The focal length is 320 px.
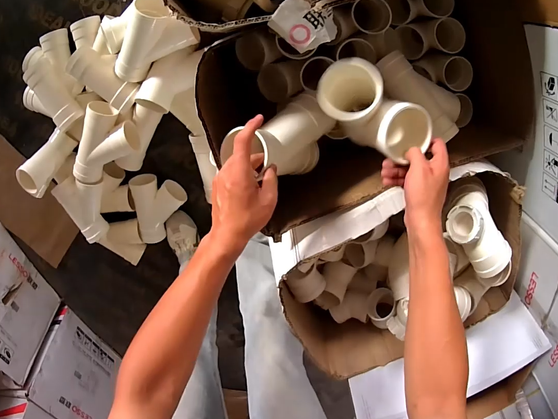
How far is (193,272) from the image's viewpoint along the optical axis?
36.2 centimetres

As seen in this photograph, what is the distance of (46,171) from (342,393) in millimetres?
931

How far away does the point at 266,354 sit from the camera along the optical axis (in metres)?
0.524

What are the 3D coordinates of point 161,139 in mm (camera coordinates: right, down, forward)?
(-313, -189, 792)

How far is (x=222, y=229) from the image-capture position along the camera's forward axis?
1.273 ft

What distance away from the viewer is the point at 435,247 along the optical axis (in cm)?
35.4

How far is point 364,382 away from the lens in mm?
663

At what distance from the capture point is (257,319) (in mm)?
603

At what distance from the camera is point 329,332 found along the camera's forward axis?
0.802m

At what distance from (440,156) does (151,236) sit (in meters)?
0.790

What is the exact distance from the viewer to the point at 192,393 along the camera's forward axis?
483 mm

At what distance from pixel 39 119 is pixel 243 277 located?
76.3cm

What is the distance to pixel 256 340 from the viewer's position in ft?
1.851

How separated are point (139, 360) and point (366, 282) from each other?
0.630 metres

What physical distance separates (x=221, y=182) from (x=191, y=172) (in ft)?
1.686

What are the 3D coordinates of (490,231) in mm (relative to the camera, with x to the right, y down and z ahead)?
(367, 35, 458)

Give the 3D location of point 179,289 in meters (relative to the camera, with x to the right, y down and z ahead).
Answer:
(-0.117, 0.093, 0.350)

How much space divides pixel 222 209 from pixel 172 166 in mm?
540
